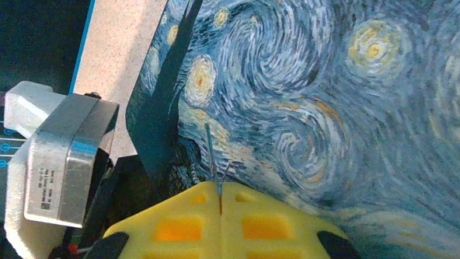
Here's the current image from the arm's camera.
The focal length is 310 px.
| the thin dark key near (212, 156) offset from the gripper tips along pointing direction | 1.0 in. |
